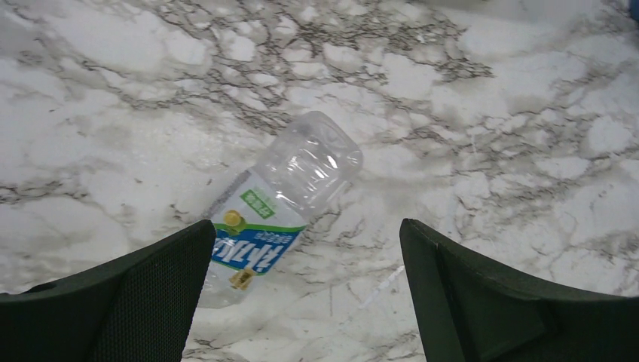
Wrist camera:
[request] To get my fingers lined up with the green label, which way and how far do I move sideways, in cm?
[reply] left by 3.9
[request] How far away along the pointing direction is the green label from the gripper fingertips, in cm? Number only.
[reply] 5.5
